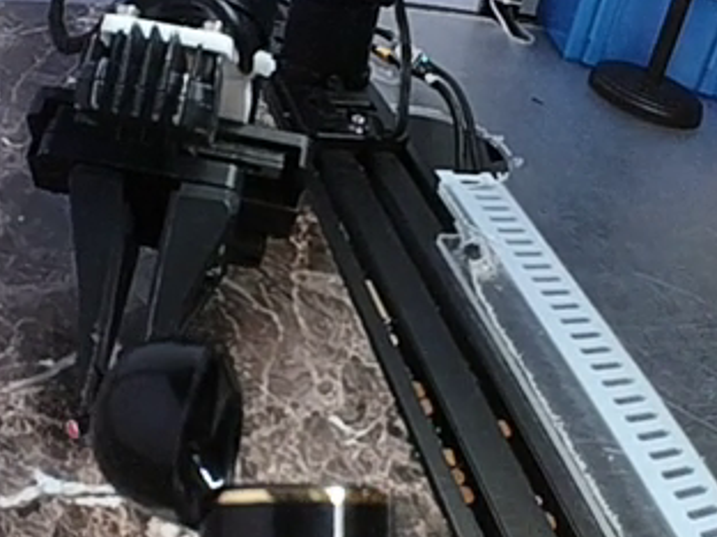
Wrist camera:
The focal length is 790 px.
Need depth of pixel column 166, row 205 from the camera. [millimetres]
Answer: The distance between the lens and pixel column 166, row 205 is 254 mm.
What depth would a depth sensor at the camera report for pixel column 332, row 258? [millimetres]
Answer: The distance from the camera to pixel column 332, row 258 is 384 mm.
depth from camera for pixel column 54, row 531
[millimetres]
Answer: The distance between the lens and pixel column 54, row 531 is 228 mm.
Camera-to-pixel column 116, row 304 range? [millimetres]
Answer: Measured from the camera, pixel column 116, row 304 is 247 mm away.
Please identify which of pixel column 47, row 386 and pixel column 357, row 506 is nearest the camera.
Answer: The nearer to the camera, of pixel column 47, row 386 and pixel column 357, row 506, is pixel column 357, row 506.
